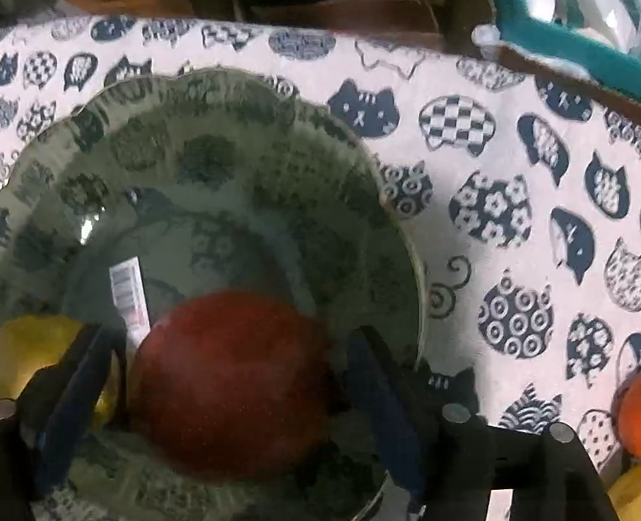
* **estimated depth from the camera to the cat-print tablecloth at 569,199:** 17.9 centimeters
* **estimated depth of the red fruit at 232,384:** 11.6 centimeters
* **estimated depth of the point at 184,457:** 11.4 centimeters
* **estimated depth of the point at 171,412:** 11.5 centimeters
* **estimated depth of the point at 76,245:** 20.9 centimeters
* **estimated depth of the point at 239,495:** 16.1 centimeters
